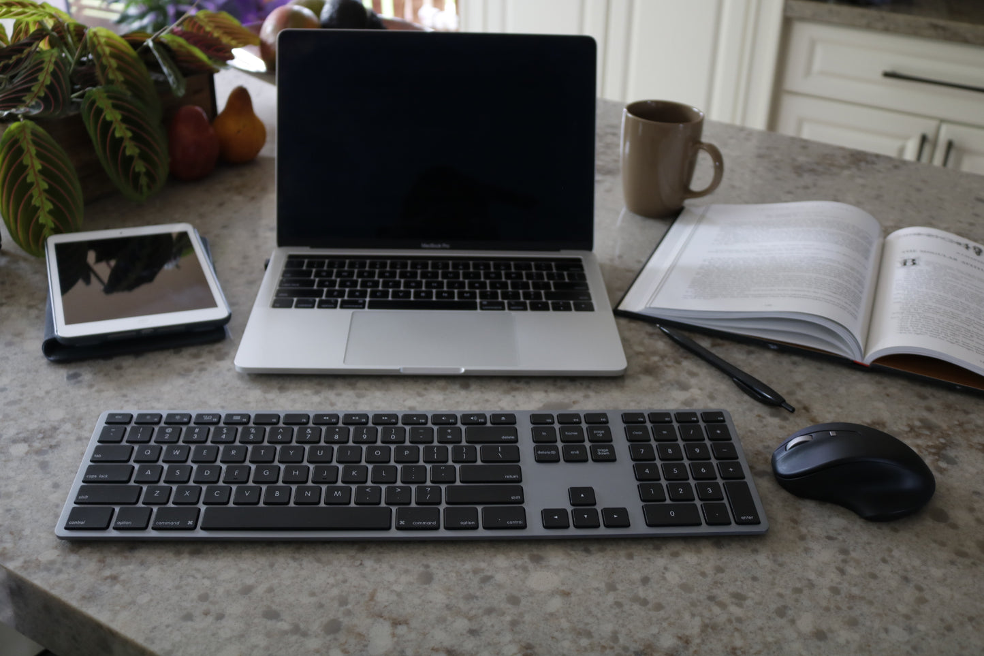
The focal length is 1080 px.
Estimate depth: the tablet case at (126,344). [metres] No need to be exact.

0.83 metres or so.

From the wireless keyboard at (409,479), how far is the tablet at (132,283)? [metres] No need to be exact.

Somewhere around 0.31 metres.

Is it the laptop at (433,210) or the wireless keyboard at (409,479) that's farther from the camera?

My answer is the laptop.

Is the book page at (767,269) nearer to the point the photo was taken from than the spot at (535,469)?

no

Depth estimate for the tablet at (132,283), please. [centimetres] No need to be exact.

It's roughly 86 centimetres from the lens.

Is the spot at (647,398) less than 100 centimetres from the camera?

yes

